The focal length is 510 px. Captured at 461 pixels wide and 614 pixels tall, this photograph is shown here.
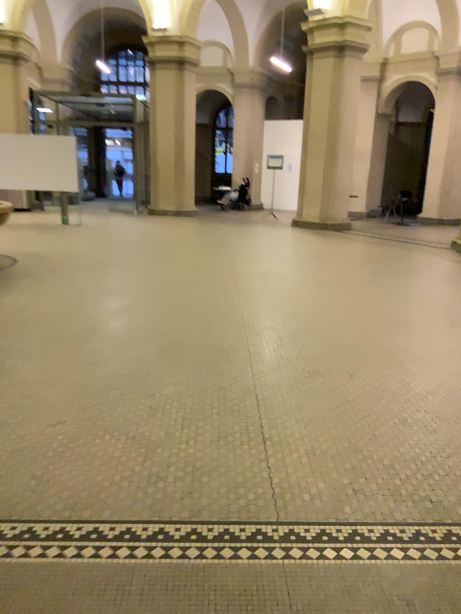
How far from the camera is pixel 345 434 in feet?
8.88

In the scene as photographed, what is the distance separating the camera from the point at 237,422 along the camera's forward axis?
281 cm

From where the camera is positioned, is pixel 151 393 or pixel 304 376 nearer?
pixel 151 393

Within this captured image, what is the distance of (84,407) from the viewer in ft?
9.55

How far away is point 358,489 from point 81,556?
116 centimetres

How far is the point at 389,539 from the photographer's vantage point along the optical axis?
1917mm

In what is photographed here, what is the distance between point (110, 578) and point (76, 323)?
2901 mm

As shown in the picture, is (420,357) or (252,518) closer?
(252,518)

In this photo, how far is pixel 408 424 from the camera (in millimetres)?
2834

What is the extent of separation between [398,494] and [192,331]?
240 centimetres

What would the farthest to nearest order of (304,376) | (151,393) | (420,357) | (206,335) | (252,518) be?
(206,335) → (420,357) → (304,376) → (151,393) → (252,518)

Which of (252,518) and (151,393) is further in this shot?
(151,393)

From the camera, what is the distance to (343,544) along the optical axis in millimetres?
1886

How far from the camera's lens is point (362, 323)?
4.62m

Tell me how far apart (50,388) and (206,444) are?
115 centimetres

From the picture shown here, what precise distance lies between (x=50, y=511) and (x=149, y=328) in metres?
2.36

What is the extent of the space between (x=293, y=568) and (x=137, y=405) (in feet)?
4.71

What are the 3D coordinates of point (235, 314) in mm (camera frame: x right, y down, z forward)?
(54, 130, 4770)

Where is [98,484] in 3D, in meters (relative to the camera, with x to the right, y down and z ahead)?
(-0.57, 0.80, 2.20)

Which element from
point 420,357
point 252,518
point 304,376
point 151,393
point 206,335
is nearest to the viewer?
point 252,518

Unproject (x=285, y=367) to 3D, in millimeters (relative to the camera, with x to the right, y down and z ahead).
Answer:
(397, 472, 3613)

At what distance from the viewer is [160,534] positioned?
191 cm

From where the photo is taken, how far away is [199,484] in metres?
2.24
